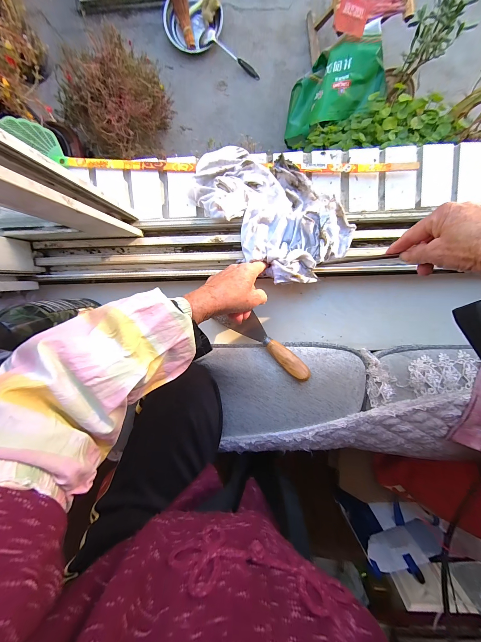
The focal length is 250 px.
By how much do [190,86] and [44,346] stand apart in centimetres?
155.6

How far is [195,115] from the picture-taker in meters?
1.23

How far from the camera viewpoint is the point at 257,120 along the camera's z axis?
4.016 feet

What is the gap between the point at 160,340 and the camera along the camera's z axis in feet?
0.77

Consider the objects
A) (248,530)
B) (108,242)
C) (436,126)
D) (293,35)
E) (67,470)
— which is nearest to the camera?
(67,470)

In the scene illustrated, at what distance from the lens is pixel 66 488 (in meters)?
0.17

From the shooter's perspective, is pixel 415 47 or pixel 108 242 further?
pixel 415 47

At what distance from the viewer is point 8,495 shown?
0.13 meters

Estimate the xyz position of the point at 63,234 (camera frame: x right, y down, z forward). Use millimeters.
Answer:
(-257, -125, 356)

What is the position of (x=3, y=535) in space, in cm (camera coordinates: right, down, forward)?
(-11.8, 10.7, 12.2)

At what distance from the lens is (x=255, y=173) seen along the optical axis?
39.3cm

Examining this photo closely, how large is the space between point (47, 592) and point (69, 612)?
1.5 centimetres

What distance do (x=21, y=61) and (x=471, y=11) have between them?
6.672ft

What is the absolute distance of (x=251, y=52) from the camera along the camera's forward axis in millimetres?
1184

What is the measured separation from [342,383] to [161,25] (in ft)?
5.88

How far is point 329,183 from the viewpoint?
413 mm

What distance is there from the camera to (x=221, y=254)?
1.274ft

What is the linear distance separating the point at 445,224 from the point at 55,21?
1.93 m

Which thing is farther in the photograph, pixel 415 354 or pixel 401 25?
pixel 401 25

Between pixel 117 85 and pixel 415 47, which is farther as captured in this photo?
pixel 117 85

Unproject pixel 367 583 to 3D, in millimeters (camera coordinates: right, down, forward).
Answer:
(636, 1315, 1227)

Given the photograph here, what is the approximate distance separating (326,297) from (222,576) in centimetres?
38.5

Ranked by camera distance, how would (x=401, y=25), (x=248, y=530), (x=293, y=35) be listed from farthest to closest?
(x=293, y=35) > (x=401, y=25) > (x=248, y=530)
